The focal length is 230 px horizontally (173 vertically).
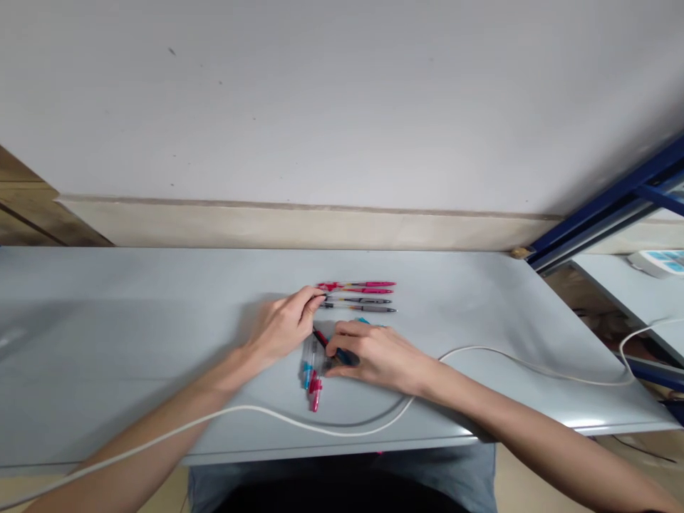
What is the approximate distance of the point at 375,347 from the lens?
257 mm

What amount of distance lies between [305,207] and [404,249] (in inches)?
9.60

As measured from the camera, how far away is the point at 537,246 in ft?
1.61

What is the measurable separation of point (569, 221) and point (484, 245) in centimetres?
15.2

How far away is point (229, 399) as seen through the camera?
25.9cm

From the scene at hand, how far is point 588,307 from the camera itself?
920 millimetres

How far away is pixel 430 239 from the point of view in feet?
1.56

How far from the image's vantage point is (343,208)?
0.42 metres

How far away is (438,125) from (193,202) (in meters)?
0.87

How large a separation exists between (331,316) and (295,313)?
0.11 m

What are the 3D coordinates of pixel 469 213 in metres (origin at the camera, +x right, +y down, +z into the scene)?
(0.247, -0.110, 0.436)

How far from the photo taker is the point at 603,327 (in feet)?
3.25

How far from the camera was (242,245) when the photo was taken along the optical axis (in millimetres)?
498

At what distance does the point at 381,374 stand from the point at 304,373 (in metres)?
0.11

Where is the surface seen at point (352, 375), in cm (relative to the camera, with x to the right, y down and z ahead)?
(1.3, 19.0, 27.4)

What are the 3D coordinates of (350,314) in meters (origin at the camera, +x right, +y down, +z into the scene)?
(0.015, 0.128, 0.375)

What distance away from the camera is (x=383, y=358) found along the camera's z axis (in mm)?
250
